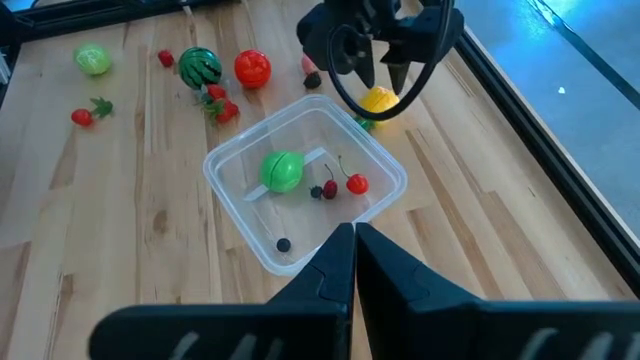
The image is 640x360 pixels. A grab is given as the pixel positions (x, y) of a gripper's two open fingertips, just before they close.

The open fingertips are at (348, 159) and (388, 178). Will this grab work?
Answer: No

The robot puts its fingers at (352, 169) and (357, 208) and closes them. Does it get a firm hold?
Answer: Yes

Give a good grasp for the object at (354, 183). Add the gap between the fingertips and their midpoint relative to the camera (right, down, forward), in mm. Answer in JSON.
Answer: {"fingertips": [[355, 171], [360, 204]], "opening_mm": 47, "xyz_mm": [43, 8, 398]}

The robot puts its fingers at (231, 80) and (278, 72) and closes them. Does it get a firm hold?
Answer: Yes

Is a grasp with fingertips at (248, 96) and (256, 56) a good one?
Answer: Yes

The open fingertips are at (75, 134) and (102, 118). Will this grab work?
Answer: No

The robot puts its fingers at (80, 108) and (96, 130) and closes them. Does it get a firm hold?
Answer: Yes

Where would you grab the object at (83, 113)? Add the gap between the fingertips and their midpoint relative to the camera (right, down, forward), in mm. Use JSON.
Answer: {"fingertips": [[64, 124], [105, 117]], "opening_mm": 62, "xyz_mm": [-355, -90, 478]}

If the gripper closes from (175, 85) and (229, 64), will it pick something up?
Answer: Yes

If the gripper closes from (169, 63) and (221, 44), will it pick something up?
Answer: No

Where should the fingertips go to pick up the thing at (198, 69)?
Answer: [[178, 83], [227, 67]]

